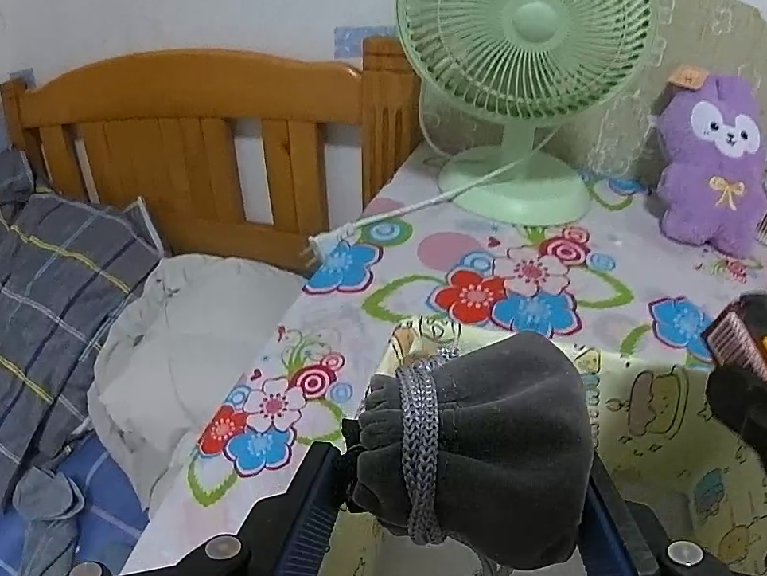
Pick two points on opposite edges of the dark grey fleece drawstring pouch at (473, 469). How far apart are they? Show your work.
True size ≈ 5.3 cm
Edge pixels: (403, 535), (578, 374)
Size in pixels = sqrt((578 - 403)^2 + (535 - 374)^2) = 238 px
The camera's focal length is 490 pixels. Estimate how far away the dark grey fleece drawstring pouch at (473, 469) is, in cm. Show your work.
Distance from the camera = focal length * true size / size in pixels = 490 * 5.3 / 238 = 10.9 cm
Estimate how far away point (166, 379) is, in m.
0.40
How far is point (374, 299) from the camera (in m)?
0.39
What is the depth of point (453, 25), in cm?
33.7
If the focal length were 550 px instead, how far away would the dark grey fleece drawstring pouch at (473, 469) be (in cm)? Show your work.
Distance from the camera = focal length * true size / size in pixels = 550 * 5.3 / 238 = 12.2 cm
